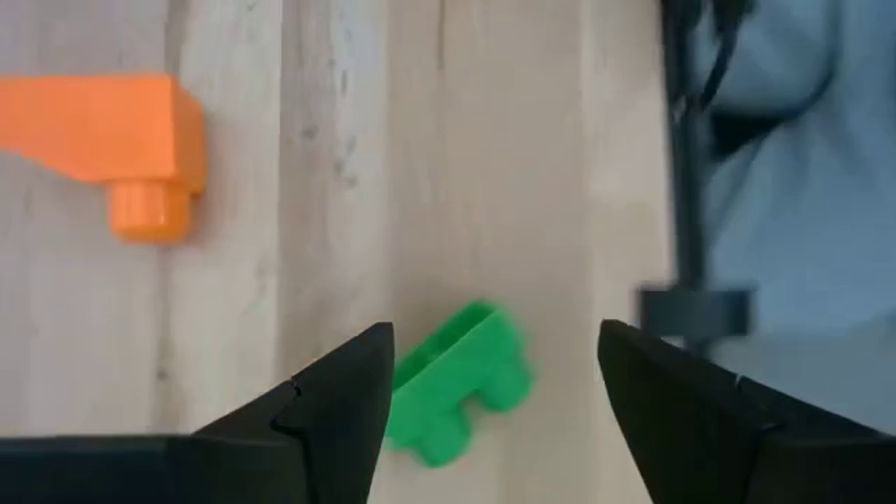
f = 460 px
Given the wrist camera frame, should the end effector be moved up or down to point directly at the green brick?

Down

lateral delta fingertips to the green brick

0.009 m to the left

Tell me whether the jaws would still fall short of the green brick once pushed 0.03 m along their axis. Reply YES or NO.

YES

